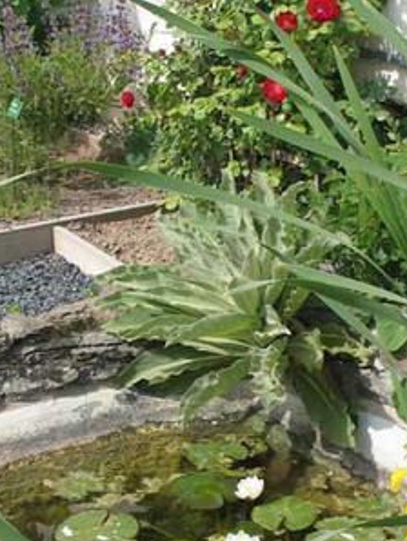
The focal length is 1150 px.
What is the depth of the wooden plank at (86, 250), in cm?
493.8
